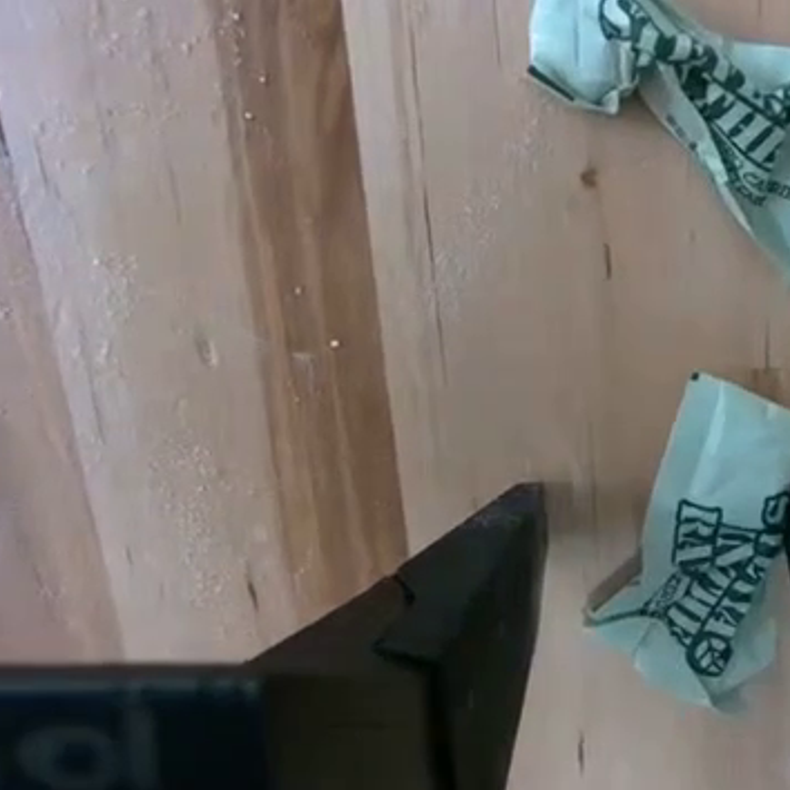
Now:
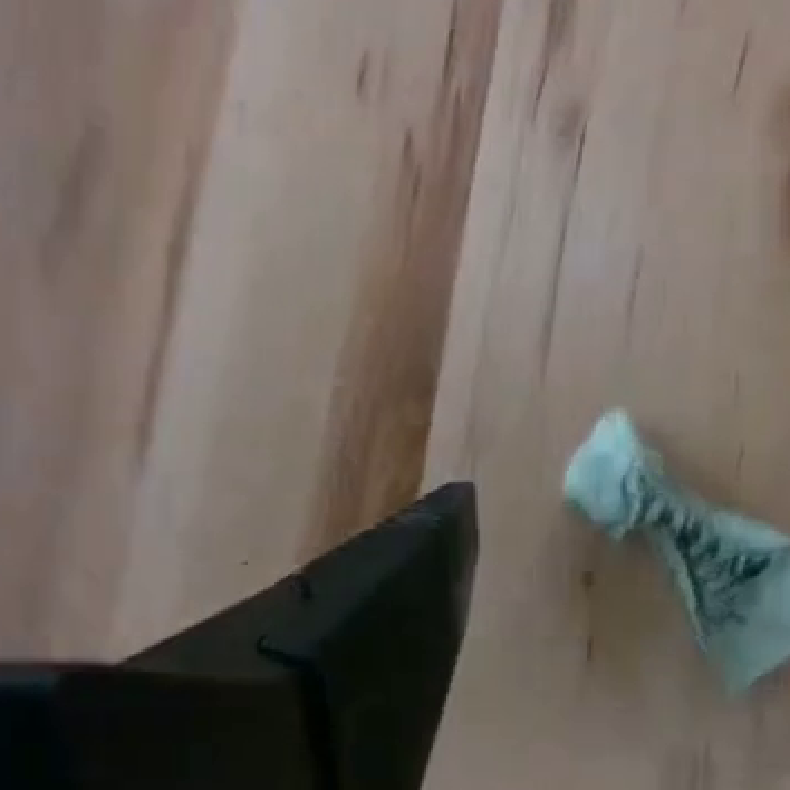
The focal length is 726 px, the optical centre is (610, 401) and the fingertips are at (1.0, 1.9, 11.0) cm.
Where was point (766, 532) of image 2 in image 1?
out of view
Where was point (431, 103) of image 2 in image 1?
out of view
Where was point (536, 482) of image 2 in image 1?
[497, 69]
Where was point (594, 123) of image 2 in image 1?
out of view
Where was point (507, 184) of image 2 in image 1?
out of view
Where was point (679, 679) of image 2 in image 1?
[720, 272]
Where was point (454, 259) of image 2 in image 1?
out of view
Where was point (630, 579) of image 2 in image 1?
[639, 164]
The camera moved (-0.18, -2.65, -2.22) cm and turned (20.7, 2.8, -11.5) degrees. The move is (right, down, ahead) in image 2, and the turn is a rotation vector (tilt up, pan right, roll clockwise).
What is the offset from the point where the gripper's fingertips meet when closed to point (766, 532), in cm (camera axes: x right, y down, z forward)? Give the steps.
Match in image 1: out of view, so can't triangulate
Estimated depth ≈ 13.4 cm
Right of the camera = (x − centre x) × depth / focal length = (766 − 610) × 13.4 / 726 = 2.9 cm
Down from the camera = (y − centre y) × depth / focal length = (532 − 401) × 13.4 / 726 = 2.4 cm
From the fingertips = (right, down, depth) − fingertips = (2.9, 2.4, 13.4) − (1.0, 1.9, 11.0) = (1.9, 0.5, 2.4) cm
Is that point where the fingertips would close? no
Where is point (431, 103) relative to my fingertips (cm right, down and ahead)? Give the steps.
Match in image 1: out of view, so can't triangulate
Estimated depth ≈ 13.8 cm
Right of the camera = (x − centre x) × depth / focal length = (431 − 610) × 13.8 / 726 = -3.4 cm
Down from the camera = (y − centre y) × depth / focal length = (103 − 401) × 13.8 / 726 = -5.7 cm
From the fingertips = (right, down, depth) − fingertips = (-3.4, -5.7, 13.8) − (1.0, 1.9, 11.0) = (-4.4, -7.6, 2.8) cm
Is that point where the fingertips would close? no
